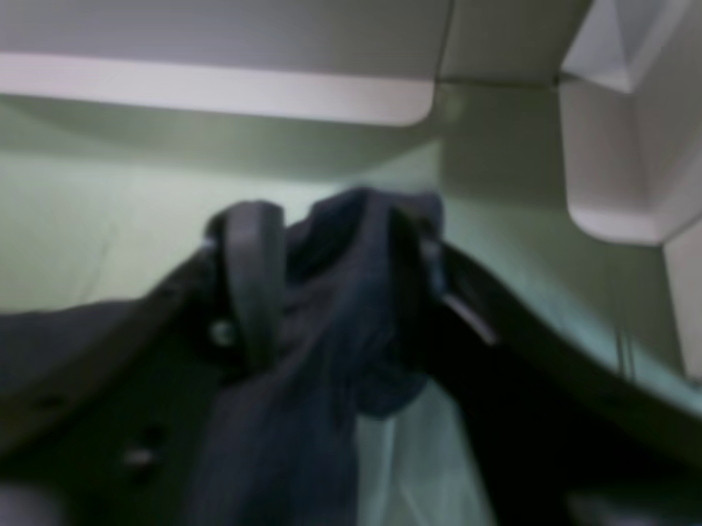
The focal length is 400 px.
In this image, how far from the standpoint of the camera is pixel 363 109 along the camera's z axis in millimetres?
331

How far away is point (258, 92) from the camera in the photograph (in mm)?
337

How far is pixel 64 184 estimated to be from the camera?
30.1 centimetres

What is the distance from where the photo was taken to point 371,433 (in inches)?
9.78

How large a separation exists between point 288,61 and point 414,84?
0.109 m

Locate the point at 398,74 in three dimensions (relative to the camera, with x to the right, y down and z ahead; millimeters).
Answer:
(40, -159, 341)

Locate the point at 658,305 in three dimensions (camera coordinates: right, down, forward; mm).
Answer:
(205, 29, 275)

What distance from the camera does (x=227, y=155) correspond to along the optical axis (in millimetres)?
314

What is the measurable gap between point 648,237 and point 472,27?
7.82 inches

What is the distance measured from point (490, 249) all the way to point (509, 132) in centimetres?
10.9

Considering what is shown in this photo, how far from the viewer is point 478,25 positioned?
299 mm

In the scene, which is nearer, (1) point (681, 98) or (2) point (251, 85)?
(1) point (681, 98)

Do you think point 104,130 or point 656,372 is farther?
point 104,130

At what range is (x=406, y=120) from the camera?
32.8cm

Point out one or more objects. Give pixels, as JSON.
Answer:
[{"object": "shirt", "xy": [349, 293]}]

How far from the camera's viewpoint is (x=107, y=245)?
280mm

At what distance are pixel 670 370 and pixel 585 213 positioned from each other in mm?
115
